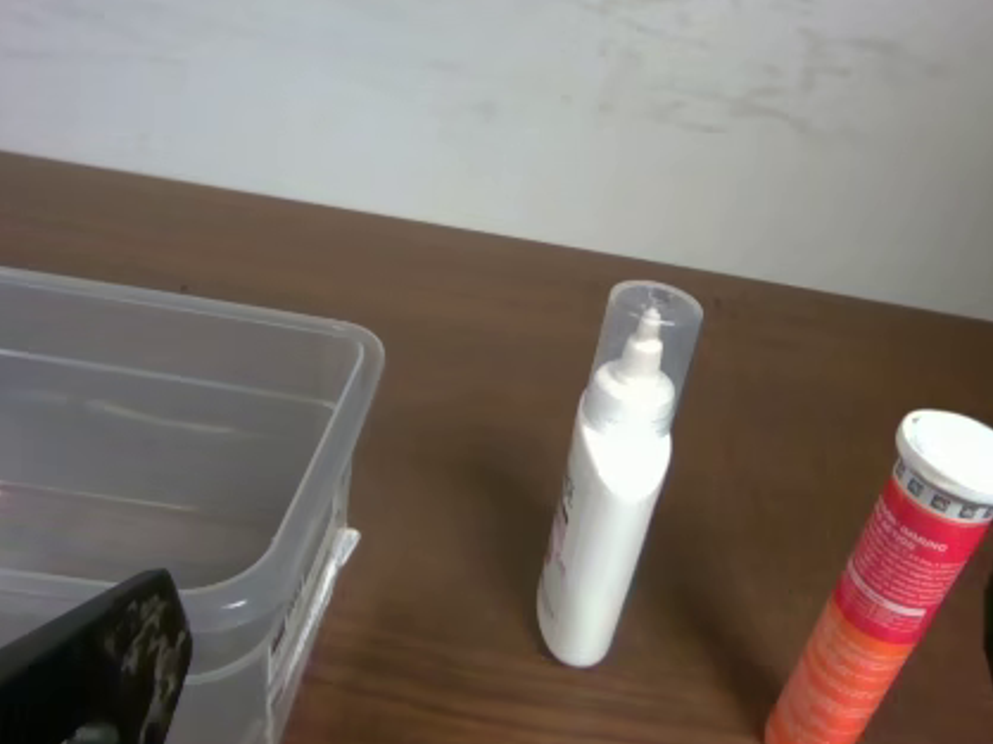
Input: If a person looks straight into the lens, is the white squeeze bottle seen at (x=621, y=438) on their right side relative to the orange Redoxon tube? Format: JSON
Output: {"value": "yes"}
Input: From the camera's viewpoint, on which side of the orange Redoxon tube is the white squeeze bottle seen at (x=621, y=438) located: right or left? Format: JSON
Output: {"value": "left"}
